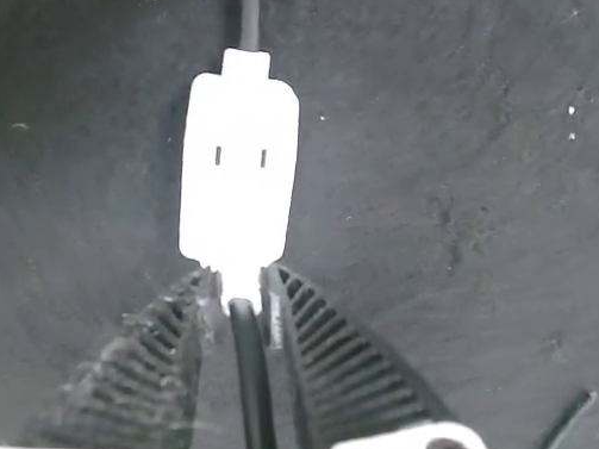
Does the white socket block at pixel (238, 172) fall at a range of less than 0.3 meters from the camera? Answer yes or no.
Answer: Yes.
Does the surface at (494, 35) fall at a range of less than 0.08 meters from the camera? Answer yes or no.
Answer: No.
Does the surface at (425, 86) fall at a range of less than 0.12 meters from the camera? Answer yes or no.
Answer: No.
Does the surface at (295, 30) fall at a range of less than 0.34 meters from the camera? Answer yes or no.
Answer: Yes.
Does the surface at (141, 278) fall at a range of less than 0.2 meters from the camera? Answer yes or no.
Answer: Yes.
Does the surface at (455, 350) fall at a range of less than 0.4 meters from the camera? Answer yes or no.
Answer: Yes.
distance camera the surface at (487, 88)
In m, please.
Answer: ~0.161 meters.
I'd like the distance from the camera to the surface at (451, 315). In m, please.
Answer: ~0.194 meters.
